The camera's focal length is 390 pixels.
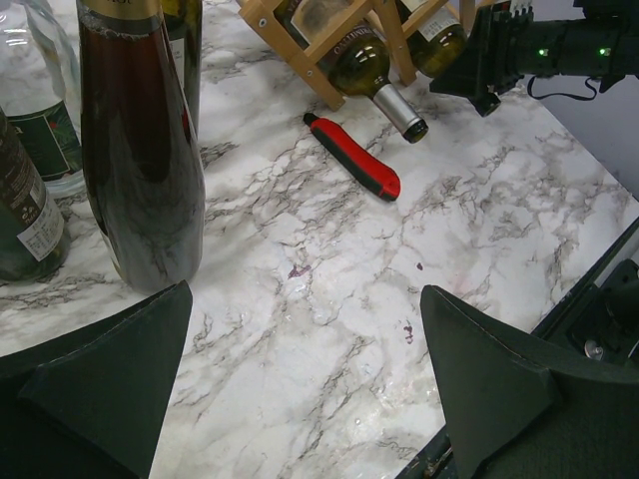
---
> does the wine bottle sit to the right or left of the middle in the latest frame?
Left.
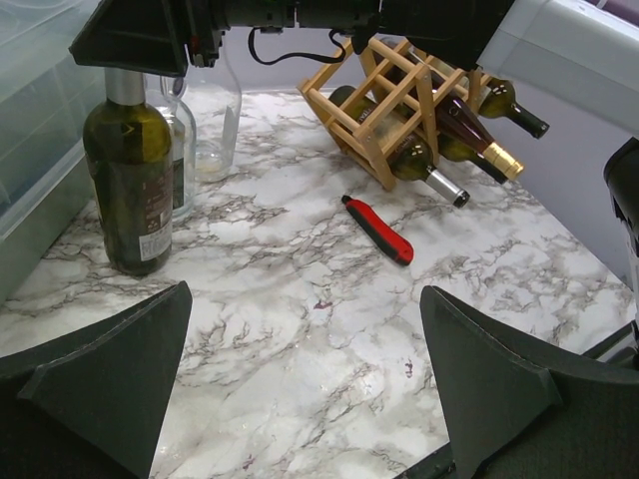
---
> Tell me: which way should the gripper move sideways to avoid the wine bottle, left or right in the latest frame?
Right.
